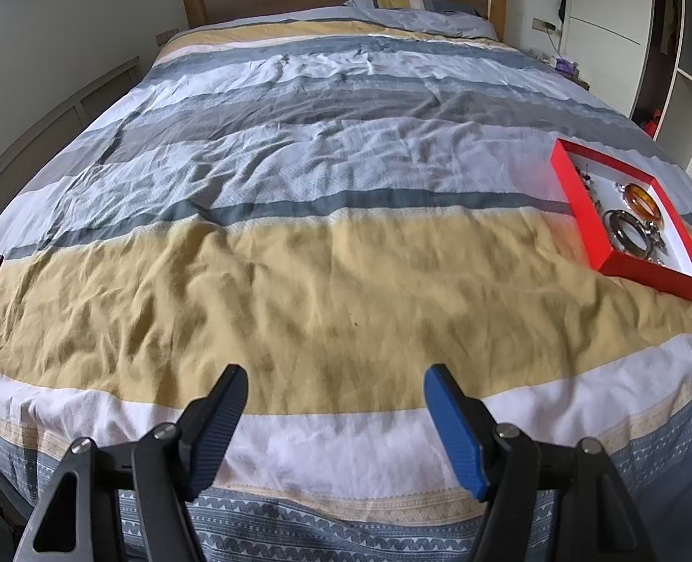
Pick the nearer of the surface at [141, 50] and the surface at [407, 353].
The surface at [407, 353]
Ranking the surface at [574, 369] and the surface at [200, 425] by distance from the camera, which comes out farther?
The surface at [574, 369]
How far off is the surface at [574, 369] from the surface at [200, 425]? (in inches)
9.4 inches
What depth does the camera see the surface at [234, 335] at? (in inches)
7.8 inches
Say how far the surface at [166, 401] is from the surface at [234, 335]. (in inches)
2.7 inches
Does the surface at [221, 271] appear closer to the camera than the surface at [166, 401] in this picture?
No
